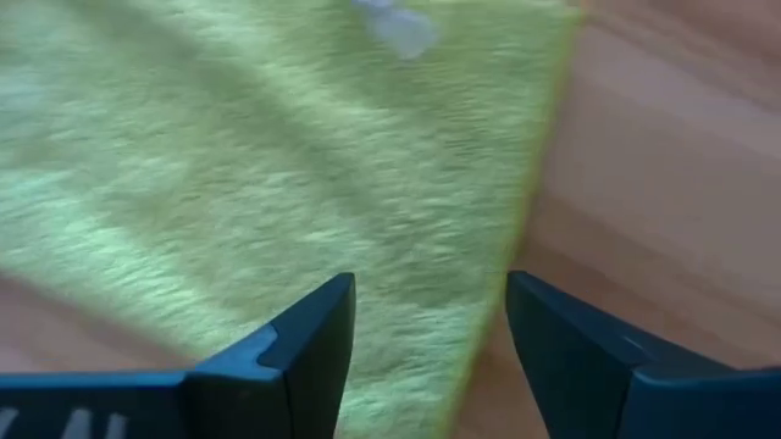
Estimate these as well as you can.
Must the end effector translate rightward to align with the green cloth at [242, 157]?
No
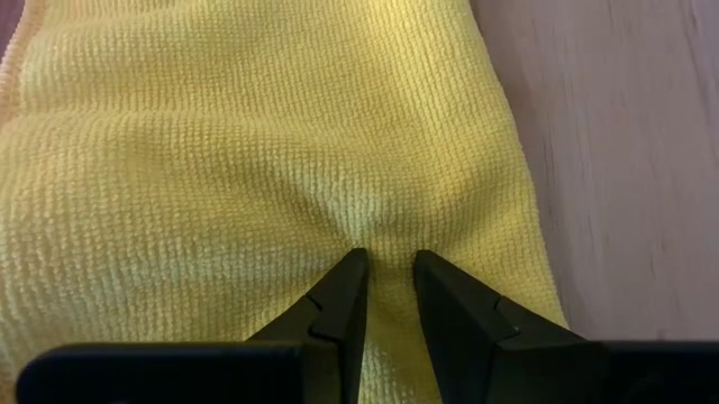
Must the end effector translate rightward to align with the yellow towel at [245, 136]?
No
